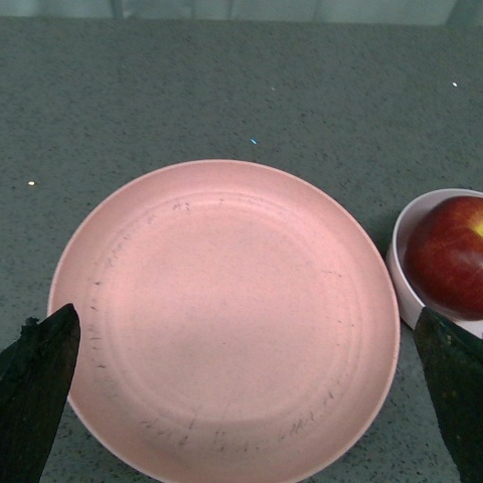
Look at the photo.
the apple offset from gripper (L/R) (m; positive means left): -0.145
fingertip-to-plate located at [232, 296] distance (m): 0.182
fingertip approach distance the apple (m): 0.126
